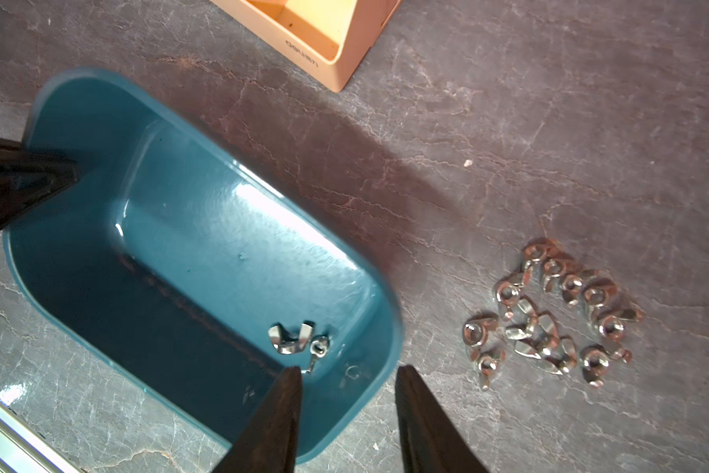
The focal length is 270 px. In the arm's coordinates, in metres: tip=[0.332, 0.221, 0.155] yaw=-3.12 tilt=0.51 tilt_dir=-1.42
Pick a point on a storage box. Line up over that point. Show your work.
Storage box: at (324, 33)
Where the gripper would land: (357, 303)
Error right in the image ~ -0.030 m
Error up in the image ~ 0.220 m
Image right, in the arm's axes = (cos(yaw), sin(yaw)) = (cos(-3.12), sin(-3.12)) = (-1.000, -0.022)
Image up, in the arm's axes = (-sin(yaw), cos(yaw)) = (0.022, -1.000)
Move = error right * image right + error up * image up = -0.030 * (-1.000, -0.022) + 0.220 * (0.022, -1.000) = (0.035, -0.219) m
Target = tip + move = (0.332, 0.221) + (0.035, -0.219) = (0.367, 0.002) m
Length of the move = sqrt(0.035**2 + (-0.219)**2) = 0.222 m
Lined up before moving (within 0.02 m)? 0.222 >= 0.02, so no
